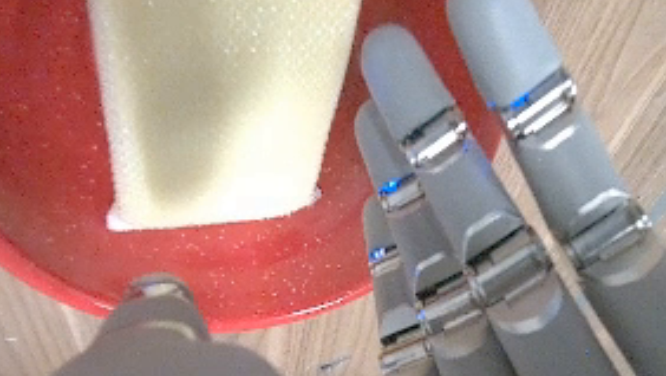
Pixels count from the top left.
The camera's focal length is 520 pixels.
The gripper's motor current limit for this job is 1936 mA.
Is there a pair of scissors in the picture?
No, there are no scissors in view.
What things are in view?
pale yellow block, red dish, grey robot fingers, wooden surface
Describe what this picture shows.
A grey robotic hand reaches over a red dish that holds a pale yellow, textured block on a wood-grain surface.
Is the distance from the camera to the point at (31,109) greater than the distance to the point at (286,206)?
Nope.
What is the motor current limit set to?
1936 mA
